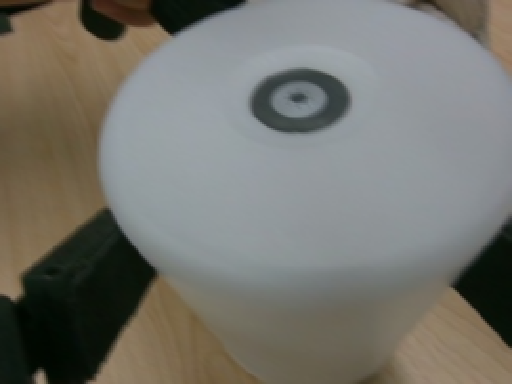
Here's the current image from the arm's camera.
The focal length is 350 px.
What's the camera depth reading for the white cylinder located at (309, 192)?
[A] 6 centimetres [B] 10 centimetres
A
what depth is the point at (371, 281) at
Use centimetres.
5 centimetres
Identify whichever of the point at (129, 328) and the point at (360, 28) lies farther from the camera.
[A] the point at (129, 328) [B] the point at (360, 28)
A
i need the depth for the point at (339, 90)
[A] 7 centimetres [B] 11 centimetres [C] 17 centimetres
A
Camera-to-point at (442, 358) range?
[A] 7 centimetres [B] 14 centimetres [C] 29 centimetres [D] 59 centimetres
B
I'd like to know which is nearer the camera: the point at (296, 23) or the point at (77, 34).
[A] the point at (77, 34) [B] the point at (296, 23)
B
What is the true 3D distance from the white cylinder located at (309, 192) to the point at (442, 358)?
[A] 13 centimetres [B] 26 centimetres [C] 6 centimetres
A
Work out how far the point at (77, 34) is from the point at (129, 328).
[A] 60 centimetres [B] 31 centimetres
B
